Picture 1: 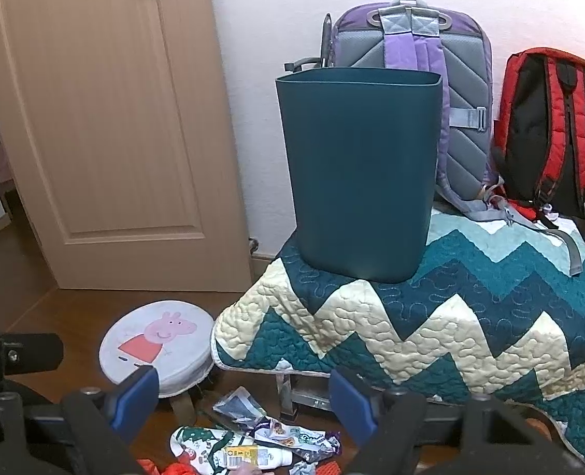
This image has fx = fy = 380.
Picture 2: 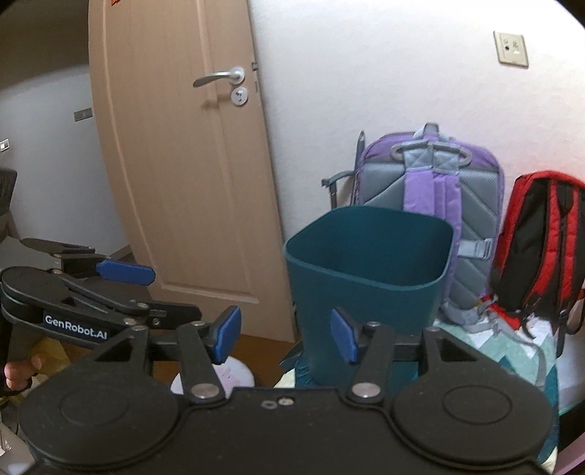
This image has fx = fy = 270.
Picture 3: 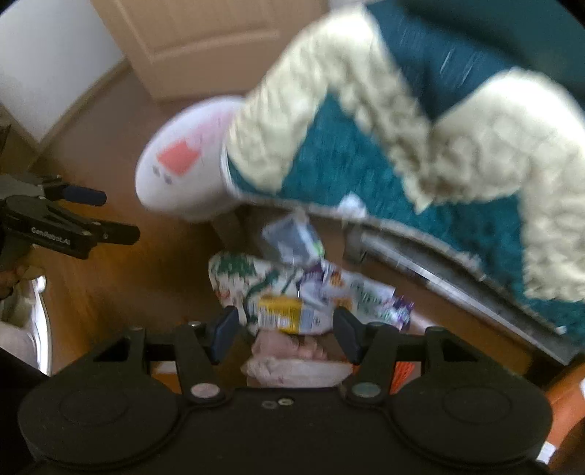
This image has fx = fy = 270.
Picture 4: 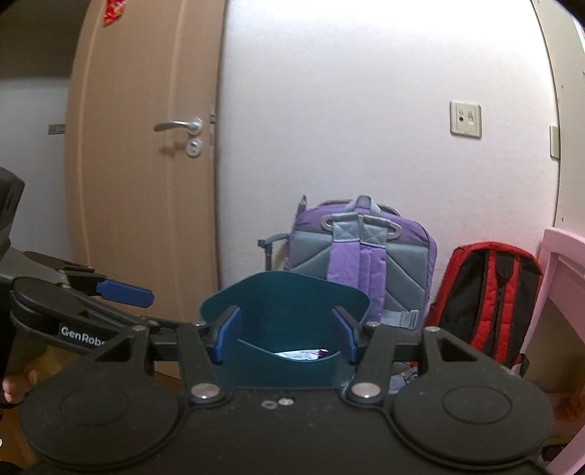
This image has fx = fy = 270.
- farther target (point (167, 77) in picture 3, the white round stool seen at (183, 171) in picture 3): point (167, 77) in picture 3
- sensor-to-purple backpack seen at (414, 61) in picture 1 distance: 61.1 centimeters
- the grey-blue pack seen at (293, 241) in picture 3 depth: 46.4 centimeters
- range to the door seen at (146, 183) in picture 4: 80.2 centimeters
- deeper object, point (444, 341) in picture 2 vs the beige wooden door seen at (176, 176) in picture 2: the beige wooden door seen at (176, 176) in picture 2
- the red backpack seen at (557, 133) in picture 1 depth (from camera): 64.8 centimeters
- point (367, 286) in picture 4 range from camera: 49.7 centimeters
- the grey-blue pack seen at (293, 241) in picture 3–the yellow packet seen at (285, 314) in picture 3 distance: 12.9 centimeters
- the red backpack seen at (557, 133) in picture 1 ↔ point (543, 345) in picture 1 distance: 45.8 centimeters
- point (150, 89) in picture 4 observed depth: 70.8 centimeters
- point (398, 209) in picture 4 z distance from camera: 64.3 centimeters
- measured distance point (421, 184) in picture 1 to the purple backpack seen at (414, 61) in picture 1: 27.7 centimeters
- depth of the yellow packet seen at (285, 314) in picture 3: 39.7 centimeters
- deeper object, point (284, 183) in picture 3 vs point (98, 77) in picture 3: point (98, 77) in picture 3
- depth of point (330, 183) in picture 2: 68.8 centimeters
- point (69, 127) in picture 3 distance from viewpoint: 124.1 centimeters
